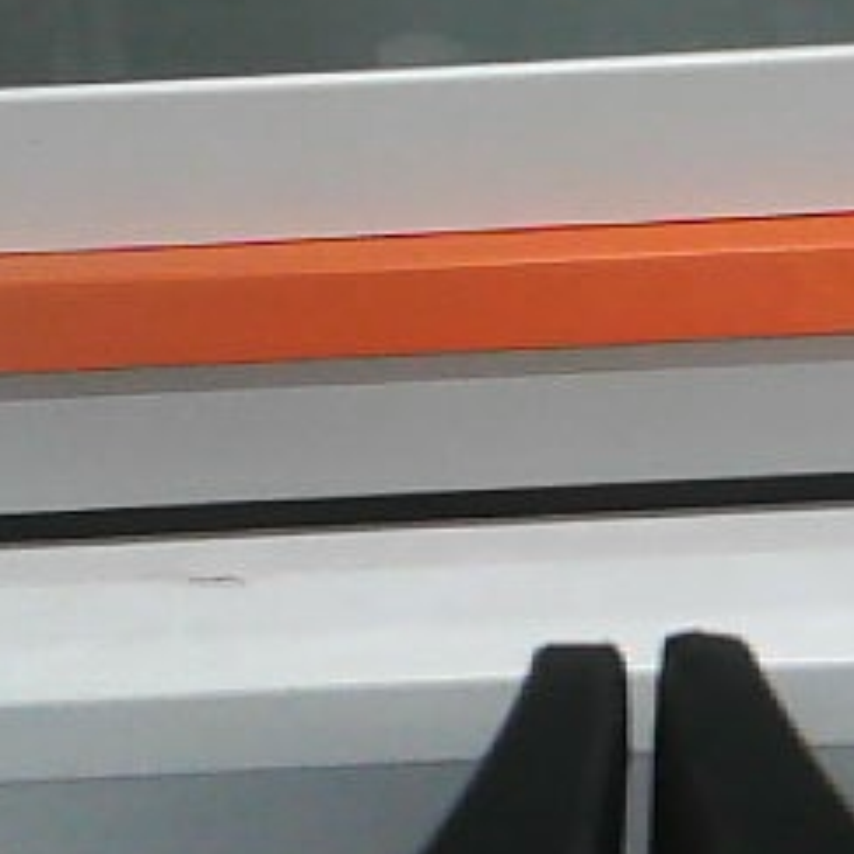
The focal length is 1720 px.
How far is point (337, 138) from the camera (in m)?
0.398
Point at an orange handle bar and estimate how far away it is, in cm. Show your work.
Pixel: (362, 299)
Edges: (349, 239), (355, 358)
Span in the image = √((355 - 349)² + (358 - 239)²) = 119 px
Real span ≈ 2.9 cm
Distance from the camera = focal length · real span / span in the image = 1720 · 2.9 / 119 = 41.9 cm
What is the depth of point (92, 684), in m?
0.378
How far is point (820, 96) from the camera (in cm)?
39.8
